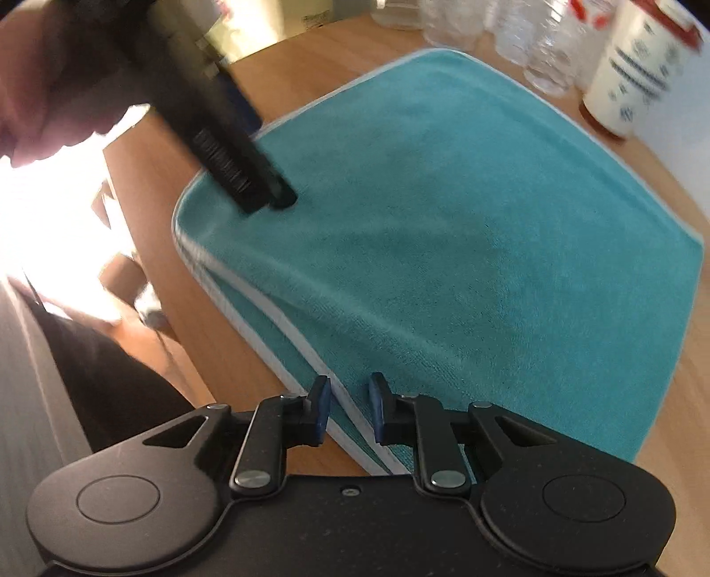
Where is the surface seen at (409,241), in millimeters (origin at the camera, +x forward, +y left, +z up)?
(186, -28, 38)

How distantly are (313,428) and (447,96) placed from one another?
27.7 cm

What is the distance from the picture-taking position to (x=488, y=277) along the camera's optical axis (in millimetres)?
177

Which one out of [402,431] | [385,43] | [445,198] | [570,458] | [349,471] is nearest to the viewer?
[570,458]

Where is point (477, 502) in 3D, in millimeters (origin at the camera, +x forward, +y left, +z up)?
(51, -22, -36)

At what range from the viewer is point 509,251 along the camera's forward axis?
0.183 m

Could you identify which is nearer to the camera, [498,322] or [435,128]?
[498,322]

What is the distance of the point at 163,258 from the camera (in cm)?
18.8

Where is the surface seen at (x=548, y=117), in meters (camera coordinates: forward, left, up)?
(0.233, -0.175, 0.177)

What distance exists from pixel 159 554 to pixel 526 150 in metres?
0.292

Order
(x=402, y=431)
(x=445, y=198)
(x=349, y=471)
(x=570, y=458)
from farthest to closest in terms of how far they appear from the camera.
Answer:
(x=445, y=198)
(x=349, y=471)
(x=402, y=431)
(x=570, y=458)

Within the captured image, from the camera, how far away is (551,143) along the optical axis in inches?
8.66

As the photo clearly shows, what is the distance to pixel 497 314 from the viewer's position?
0.557 feet

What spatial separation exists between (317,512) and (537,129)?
1.002 feet

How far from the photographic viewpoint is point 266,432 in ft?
0.245

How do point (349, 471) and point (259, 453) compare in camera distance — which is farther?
point (349, 471)

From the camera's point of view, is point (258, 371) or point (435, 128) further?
point (435, 128)

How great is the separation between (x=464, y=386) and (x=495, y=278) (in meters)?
0.065

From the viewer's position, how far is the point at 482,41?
0.931 feet

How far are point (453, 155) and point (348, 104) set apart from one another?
97 mm

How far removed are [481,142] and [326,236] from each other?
14.3 centimetres

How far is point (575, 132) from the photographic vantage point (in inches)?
8.98

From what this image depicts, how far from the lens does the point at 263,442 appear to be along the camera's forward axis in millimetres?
70
